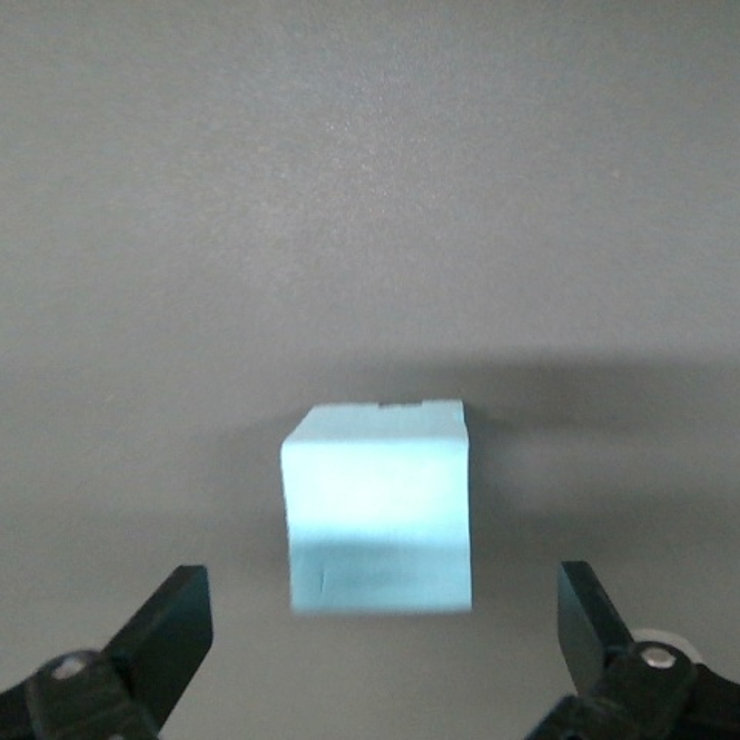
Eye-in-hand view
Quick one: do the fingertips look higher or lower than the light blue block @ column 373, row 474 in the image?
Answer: Lower
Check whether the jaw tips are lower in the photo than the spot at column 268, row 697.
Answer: No
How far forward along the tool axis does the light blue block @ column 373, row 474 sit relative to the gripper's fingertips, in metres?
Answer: 0.026 m
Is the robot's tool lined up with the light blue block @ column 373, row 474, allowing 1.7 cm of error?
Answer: No
